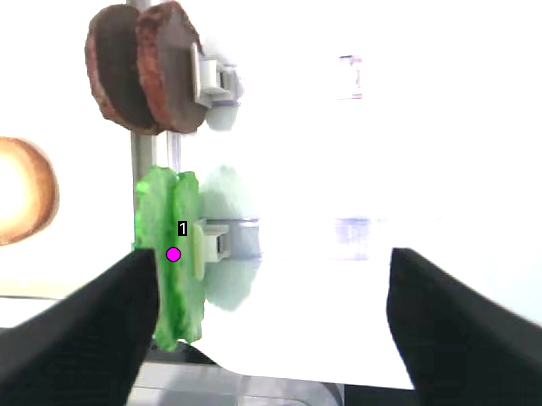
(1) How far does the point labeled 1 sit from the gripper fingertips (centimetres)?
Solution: Measured at the fingertips, my distance to the point labeled 1 is 13.8 cm.
